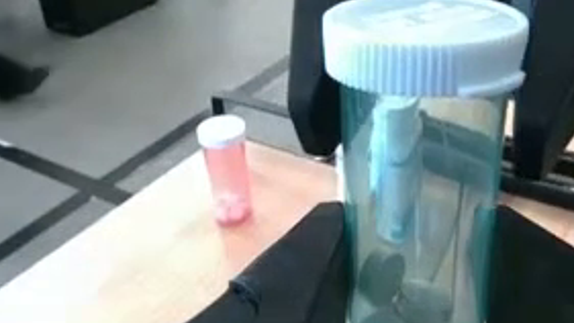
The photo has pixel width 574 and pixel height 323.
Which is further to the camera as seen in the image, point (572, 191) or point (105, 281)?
point (572, 191)

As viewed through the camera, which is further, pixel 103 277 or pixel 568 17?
pixel 103 277

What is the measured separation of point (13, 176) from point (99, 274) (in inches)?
80.43

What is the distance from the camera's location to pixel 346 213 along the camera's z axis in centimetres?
9.7

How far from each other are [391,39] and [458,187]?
2.2 cm

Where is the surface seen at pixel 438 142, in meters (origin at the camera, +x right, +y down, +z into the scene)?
(0.020, -0.003, 0.084)

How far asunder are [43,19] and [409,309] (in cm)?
361.0

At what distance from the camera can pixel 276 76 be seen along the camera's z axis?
2.75 meters

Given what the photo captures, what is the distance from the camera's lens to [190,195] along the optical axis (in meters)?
0.43

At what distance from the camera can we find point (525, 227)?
91 mm

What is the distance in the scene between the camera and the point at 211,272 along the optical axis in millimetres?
364

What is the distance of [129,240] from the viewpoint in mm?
401

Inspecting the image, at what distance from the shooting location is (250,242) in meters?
0.38

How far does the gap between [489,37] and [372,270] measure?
37 millimetres

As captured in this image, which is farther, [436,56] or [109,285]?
[109,285]

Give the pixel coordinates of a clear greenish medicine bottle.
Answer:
(417, 240)

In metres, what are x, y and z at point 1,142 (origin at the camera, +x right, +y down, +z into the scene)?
(-0.999, -0.074, 2.464)

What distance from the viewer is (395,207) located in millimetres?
90
